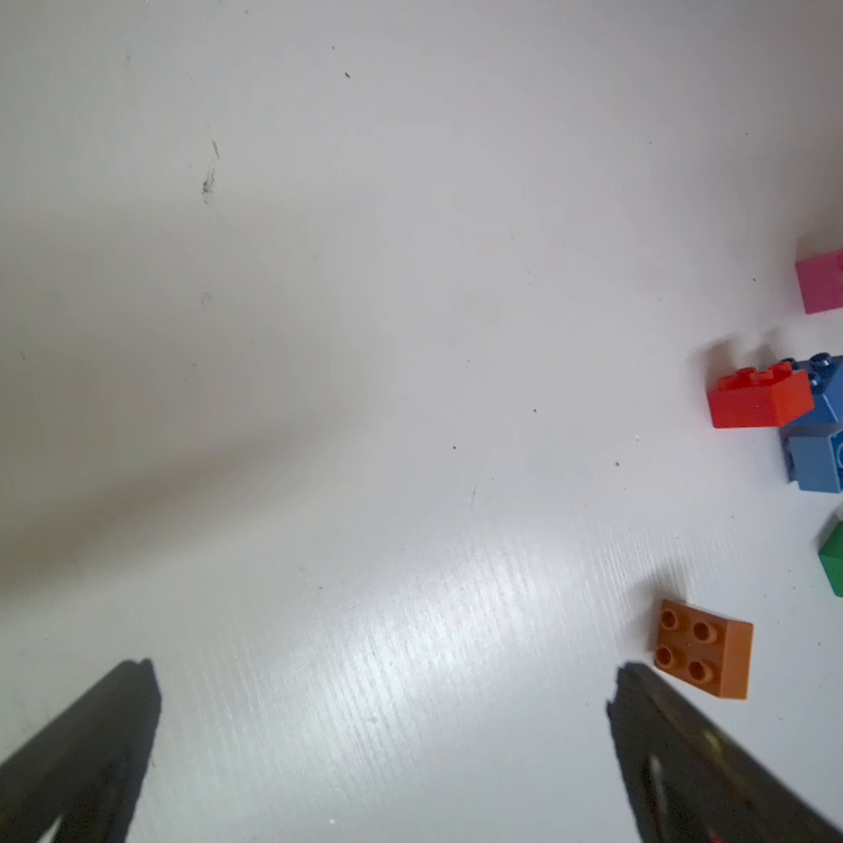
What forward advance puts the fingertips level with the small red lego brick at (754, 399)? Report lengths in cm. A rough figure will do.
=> Close to 15 cm.
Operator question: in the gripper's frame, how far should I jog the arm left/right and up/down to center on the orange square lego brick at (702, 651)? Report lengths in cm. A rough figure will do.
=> It's 15 cm to the right and 10 cm down.
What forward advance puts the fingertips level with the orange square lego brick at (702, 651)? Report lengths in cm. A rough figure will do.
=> Close to 9 cm.
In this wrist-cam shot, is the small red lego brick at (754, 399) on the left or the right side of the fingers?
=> That's right.
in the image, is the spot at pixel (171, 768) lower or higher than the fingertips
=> In the image, the spot at pixel (171, 768) appears lower than the fingertips.
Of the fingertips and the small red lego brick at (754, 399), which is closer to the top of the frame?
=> The small red lego brick at (754, 399) is nearer the top of the frame than the fingertips.
